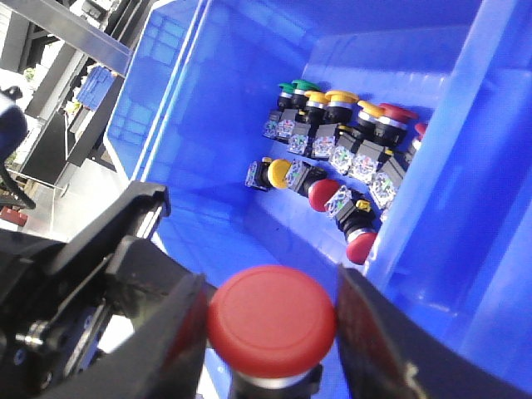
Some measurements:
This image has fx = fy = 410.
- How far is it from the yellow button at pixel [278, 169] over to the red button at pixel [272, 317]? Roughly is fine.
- ~39cm
